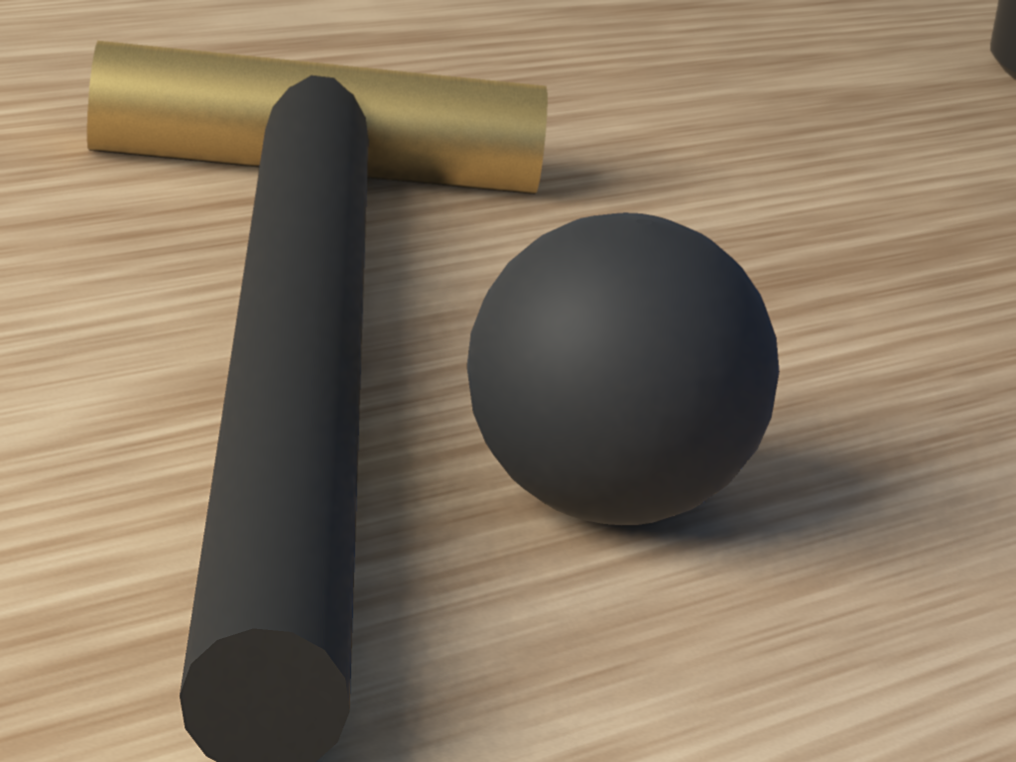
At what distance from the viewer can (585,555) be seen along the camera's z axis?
1.578 feet

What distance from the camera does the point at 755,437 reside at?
1.569 feet

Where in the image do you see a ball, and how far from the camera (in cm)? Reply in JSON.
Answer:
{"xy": [623, 368], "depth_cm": 46.0}

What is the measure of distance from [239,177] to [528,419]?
8.02 inches

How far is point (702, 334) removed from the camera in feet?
1.523

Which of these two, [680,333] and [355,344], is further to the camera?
[355,344]

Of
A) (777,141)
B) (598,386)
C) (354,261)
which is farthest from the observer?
(777,141)

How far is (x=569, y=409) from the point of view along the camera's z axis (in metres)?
0.464

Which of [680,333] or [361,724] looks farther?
[680,333]

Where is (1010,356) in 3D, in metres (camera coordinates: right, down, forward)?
(0.112, -0.005, 0.599)

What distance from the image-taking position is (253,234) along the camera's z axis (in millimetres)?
561

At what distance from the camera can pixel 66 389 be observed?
52.2cm

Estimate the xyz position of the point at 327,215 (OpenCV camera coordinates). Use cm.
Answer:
(-3.7, -3.4, 55.8)

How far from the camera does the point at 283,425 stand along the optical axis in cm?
45.5

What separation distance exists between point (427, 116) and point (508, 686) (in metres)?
0.243

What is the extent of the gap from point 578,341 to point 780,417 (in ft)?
0.328

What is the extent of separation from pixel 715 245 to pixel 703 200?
196 mm

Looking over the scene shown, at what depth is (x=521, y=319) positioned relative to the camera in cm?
46.9
